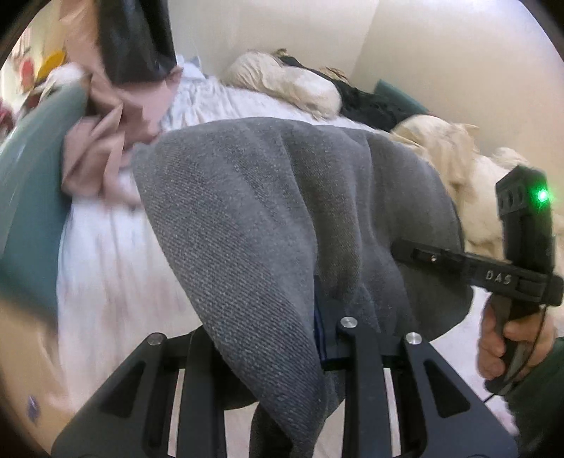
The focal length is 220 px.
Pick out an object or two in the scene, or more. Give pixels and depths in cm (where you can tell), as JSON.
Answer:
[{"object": "grey pants", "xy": [268, 218]}, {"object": "white bedsheet", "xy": [116, 264], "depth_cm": 26.4}]

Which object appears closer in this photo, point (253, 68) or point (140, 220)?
point (140, 220)

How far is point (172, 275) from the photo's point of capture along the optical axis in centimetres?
29.7

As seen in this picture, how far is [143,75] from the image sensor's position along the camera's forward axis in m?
0.416

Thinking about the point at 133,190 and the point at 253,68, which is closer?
the point at 133,190

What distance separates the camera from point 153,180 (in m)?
0.070

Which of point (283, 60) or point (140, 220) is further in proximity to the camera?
point (283, 60)

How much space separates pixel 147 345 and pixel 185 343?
16 mm

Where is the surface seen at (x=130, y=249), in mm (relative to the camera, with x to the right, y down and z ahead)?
(-246, 37, 289)

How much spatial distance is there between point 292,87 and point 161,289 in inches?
36.80

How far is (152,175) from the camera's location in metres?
0.071

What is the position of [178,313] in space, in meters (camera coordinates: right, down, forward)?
(-0.149, 0.125, 0.269)

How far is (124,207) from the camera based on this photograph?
12.95 inches

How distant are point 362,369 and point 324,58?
66.19 inches

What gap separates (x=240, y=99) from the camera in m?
0.810

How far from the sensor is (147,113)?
453mm

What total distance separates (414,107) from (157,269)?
1.333m

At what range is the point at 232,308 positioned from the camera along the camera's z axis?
0.061m
